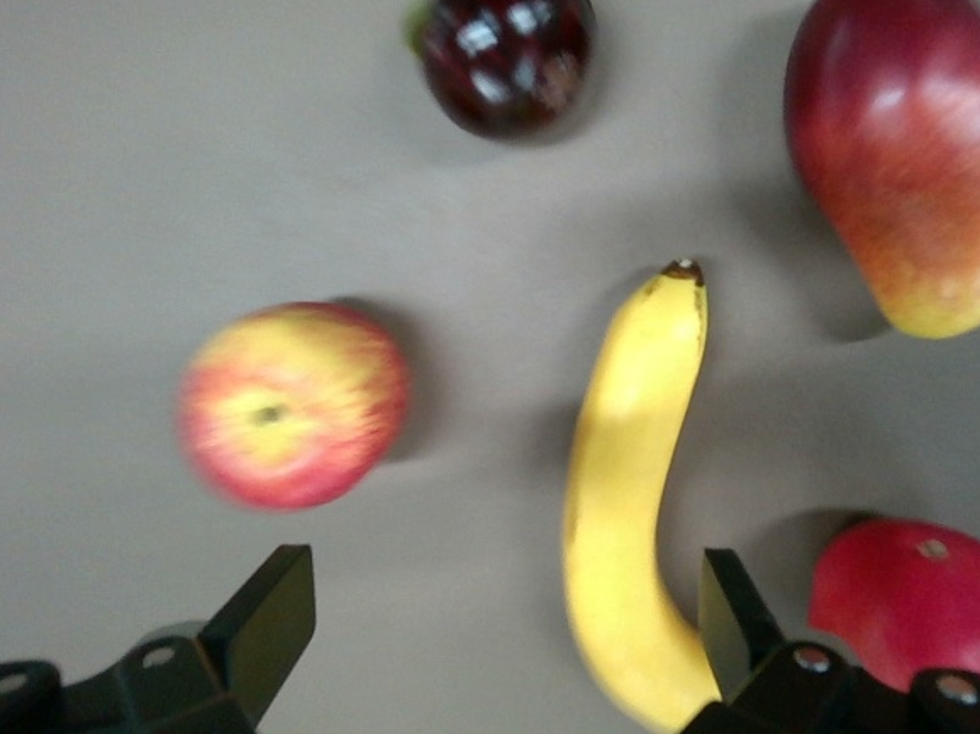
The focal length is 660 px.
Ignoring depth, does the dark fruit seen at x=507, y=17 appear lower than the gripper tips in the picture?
No.
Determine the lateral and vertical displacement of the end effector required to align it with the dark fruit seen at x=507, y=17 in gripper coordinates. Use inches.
Go 0.1 inches to the left and 6.2 inches up.
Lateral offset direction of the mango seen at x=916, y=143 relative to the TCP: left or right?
right
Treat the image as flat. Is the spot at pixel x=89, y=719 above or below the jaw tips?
In the image, the spot at pixel x=89, y=719 is below the jaw tips.
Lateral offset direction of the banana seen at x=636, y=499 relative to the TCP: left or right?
right
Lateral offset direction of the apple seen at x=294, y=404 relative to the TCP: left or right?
left
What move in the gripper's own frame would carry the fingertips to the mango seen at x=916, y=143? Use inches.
The TCP reaches the mango seen at x=916, y=143 after a tool-frame translation of 4.6 inches to the right, 4.5 inches up and 1.4 inches forward.
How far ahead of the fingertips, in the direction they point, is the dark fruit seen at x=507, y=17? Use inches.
Estimated 2.1 inches.
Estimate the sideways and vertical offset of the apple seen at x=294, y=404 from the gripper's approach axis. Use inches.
Aligning the claw with the apple seen at x=294, y=404 in the gripper's own frame takes 2.9 inches to the left and 1.4 inches up.
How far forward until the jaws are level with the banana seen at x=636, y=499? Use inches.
Close to 2.7 inches.
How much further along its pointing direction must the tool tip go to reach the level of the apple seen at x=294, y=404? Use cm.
The apple seen at x=294, y=404 is 5.2 centimeters ahead.
